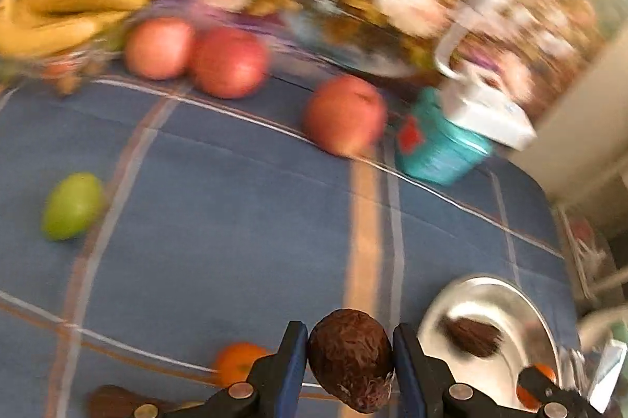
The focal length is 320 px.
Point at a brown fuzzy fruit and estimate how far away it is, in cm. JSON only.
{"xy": [350, 361], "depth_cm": 10.4}
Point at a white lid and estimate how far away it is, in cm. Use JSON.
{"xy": [487, 109], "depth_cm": 27.0}
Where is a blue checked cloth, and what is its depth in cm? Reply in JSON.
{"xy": [216, 212], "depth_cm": 22.0}
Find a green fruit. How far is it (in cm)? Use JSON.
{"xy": [72, 206], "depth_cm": 14.6}
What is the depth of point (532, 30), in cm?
25.8
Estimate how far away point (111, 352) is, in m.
0.15
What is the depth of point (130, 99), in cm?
22.0
